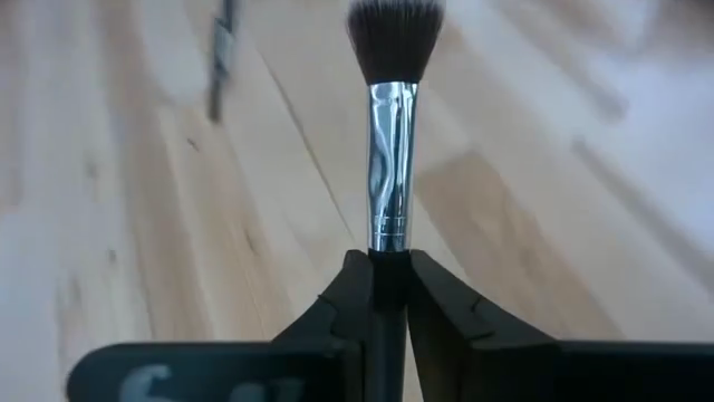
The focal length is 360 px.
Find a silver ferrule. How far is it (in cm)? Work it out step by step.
Pixel: (393, 95)
Endpoints: (390, 251), (393, 82)
Size in the image = √((393 - 390)² + (251 - 82)²) = 169 px
Physical size ≈ 4.5 cm
Distance = focal length · physical size / size in the image = 360 · 4.5 / 169 = 9.6 cm
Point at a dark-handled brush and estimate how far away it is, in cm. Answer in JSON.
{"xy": [393, 26], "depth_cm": 8.7}
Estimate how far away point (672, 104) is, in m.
0.20
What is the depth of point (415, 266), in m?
0.09
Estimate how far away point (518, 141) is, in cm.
20.1
